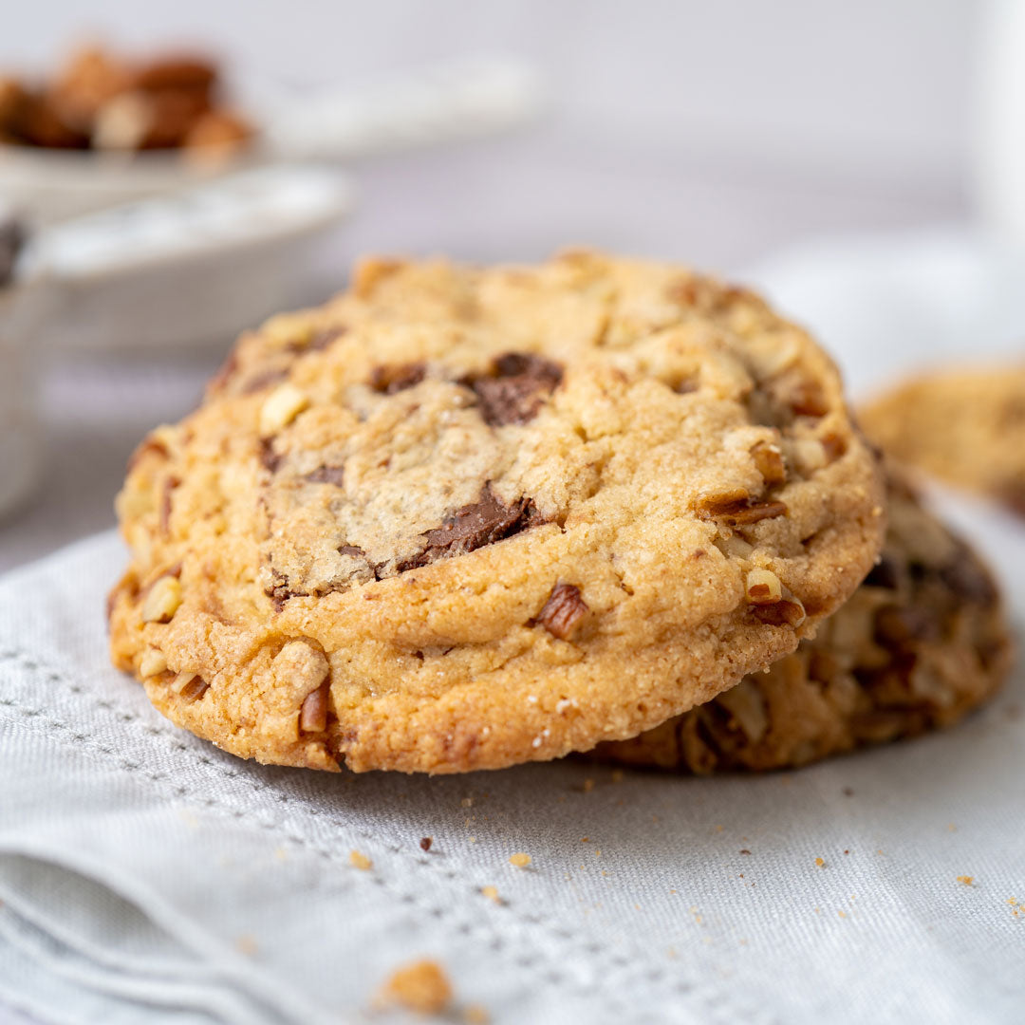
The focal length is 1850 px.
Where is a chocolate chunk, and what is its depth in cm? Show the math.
Pixel: (475, 528)
Opposite edges: (396, 565), (533, 502)
Apparent size = sqrt((533 - 396)^2 + (565 - 502)^2) = 151 px
Actual size: about 1.7 cm
Distance = focal length * actual size / apparent size = 1850 * 1.7 / 151 = 20.8 cm
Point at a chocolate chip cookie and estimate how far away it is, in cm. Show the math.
Pixel: (491, 516)
Opposite edges: (116, 597), (860, 443)
Apparent size = sqrt((860 - 116)^2 + (597 - 443)^2) = 760 px
Actual size: about 8.6 cm
Distance = focal length * actual size / apparent size = 1850 * 8.6 / 760 = 20.9 cm
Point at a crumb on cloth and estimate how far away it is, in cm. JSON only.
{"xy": [419, 988], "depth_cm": 17.5}
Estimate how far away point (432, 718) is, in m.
0.194
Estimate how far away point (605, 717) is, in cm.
19.3
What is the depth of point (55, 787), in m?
0.194
